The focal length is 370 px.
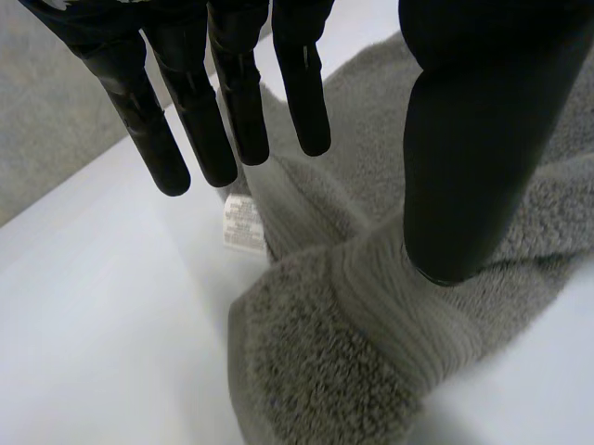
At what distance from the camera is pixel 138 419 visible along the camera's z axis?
0.688 ft

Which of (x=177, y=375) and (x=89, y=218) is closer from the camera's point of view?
(x=177, y=375)

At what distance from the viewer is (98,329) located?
282mm

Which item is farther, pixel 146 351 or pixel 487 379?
pixel 146 351

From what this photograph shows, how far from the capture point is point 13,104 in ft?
1.653

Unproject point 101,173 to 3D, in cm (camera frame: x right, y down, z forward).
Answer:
(-28.0, -7.4, 51.7)

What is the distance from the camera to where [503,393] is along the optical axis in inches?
5.78

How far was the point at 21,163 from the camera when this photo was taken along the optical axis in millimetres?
538

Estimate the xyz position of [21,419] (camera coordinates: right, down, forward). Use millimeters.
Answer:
(-194, 136, 254)

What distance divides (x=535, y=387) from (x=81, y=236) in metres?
0.429

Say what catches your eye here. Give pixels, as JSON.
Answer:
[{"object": "white label", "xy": [243, 223]}]

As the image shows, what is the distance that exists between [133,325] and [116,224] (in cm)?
15.9

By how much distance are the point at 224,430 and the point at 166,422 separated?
0.040m

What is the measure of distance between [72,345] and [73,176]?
1.242 ft

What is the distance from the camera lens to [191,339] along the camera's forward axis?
0.762 feet

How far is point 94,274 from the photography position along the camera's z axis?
1.108 ft

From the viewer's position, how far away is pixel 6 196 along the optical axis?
0.546 metres

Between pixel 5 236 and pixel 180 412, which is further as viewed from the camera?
pixel 5 236
